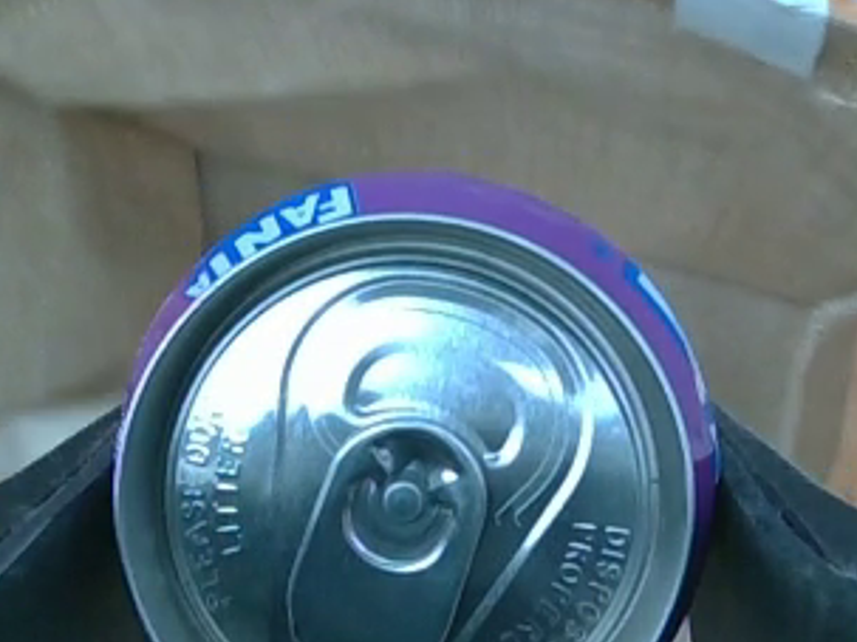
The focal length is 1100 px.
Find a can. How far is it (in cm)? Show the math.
Position in the image: (417, 468)
Edge pixels: (117, 482), (714, 482)
Span in the image = 714 - 117 = 597 px
Real span ≈ 5.9 cm
Depth = focal length × real span / span in the image = 1100 × 5.9 / 597 = 10.9 cm
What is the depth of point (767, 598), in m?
0.098
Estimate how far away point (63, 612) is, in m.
0.102
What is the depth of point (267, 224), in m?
0.111
